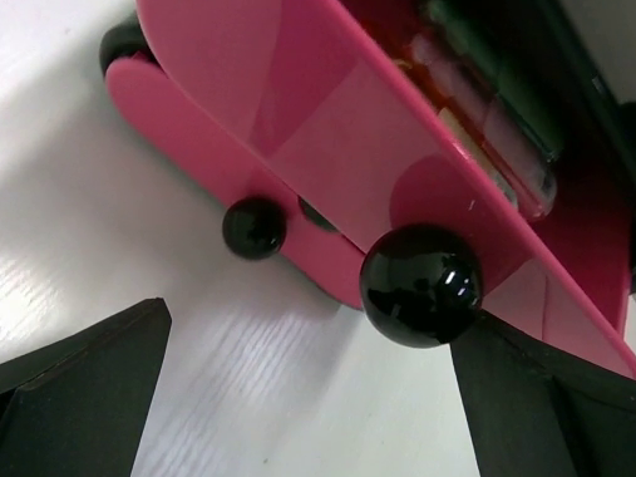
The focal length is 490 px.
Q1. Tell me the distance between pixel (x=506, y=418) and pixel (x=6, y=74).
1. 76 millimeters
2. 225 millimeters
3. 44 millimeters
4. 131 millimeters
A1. 2.

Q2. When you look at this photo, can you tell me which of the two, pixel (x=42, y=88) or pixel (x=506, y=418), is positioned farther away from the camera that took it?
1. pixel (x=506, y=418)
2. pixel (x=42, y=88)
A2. 2.

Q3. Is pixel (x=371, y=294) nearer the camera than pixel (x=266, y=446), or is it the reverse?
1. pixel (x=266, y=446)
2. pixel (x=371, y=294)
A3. 2.

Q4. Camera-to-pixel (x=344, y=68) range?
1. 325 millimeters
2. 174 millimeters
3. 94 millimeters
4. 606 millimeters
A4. 3.

